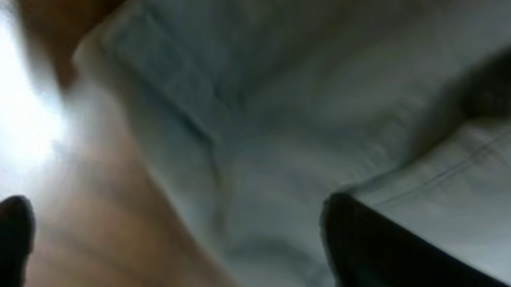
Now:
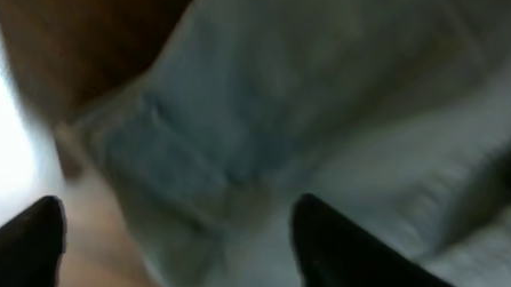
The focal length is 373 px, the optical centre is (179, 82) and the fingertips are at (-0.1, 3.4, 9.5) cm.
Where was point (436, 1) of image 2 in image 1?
out of view
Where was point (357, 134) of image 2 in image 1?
[325, 63]
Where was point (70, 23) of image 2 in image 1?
out of view
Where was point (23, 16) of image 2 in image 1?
out of view
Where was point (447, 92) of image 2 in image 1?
[399, 23]
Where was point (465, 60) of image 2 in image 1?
out of view
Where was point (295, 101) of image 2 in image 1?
[267, 26]
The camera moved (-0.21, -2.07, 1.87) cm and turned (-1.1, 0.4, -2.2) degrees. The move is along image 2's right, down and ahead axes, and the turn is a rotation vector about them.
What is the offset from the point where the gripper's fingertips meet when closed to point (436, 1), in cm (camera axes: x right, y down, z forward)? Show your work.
Same point in image 1: out of view, so can't triangulate
Estimated depth ≈ 8.4 cm
Right of the camera = (x - centre x) × depth / focal length = (436 - 179) × 8.4 / 373 = 5.8 cm
Down from the camera = (y - centre y) × depth / focal length = (1 - 82) × 8.4 / 373 = -1.8 cm
Offset = (right, down, depth) - fingertips = (5.8, -1.8, 8.4) - (-0.1, 3.4, 9.5) = (5.9, -5.2, -1.1) cm
Between the fingers? no
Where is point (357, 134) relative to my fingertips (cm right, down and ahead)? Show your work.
Same point in image 1: (325, 63)
Lens distortion: small
Corrected for the turn = (325, 63) rotated by (1.1, -0.4, 2.2) degrees = (323, 61)
Disparity in y = 61 - 134 = -73 px
Pixels from centre = 61 - 82 = -21 px
Depth = (focal length × move down - pixels from centre × move ahead) / disparity = (373 × (-2.07) - (-21) × 1.87) / (-73) = (-772.11 - (-39.27)) / (-73) = -732.84 / (-73) = 10.0 cm
Right of the camera = (x - centre x) × depth / focal length = (357 - 179) × 10.0 / 373 = 4.8 cm
Down from the camera = (y - centre y) × depth / focal length = (134 - 82) × 10.0 / 373 = 1.4 cm
Offset = (right, down, depth) - fingertips = (4.8, 1.4, 10.0) - (-0.1, 3.4, 9.5) = (4.9, -2.0, 0.5) cm
Between the fingers? maybe
